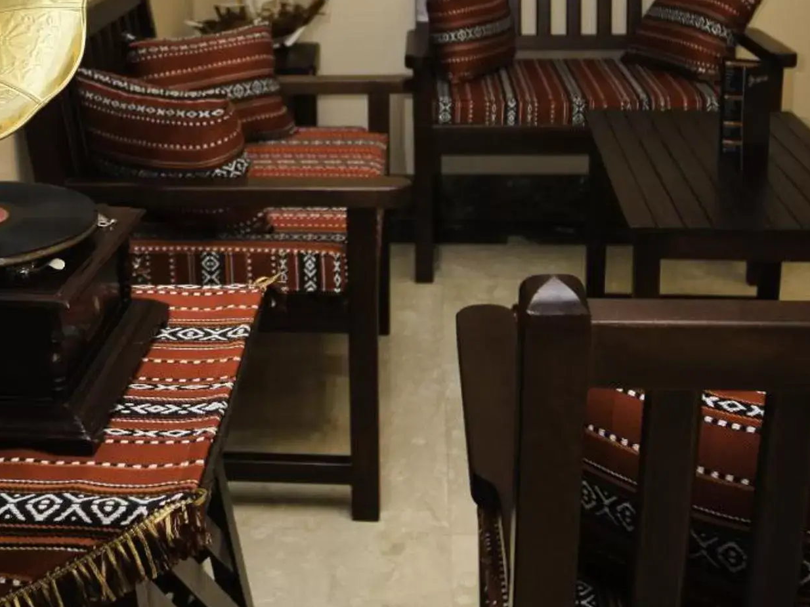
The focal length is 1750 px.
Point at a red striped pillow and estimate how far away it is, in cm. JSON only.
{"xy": [159, 130], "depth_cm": 328.1}
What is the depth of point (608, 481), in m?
2.029
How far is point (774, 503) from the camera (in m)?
1.902
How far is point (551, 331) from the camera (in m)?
1.847
